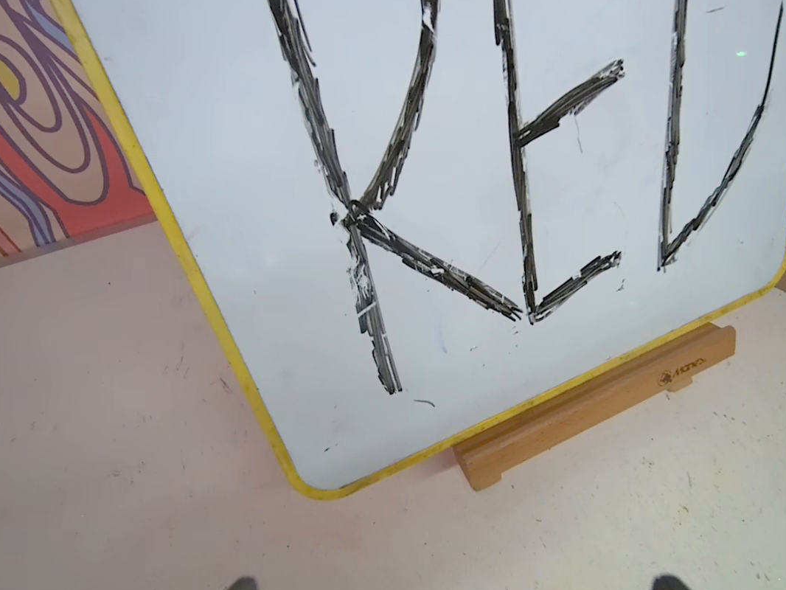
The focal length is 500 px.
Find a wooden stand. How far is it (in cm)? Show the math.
Pixel: (661, 372)
Opposite edges: (463, 470), (734, 334)
Size in the image = √((734 − 463)² + (470 − 334)²) = 303 px
True size ≈ 18.8 cm
Distance = focal length × true size ÷ size in the image = 500 × 18.8 ÷ 303 = 31.0 cm
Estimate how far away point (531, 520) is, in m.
0.31
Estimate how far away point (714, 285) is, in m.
0.32
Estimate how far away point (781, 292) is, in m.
0.40
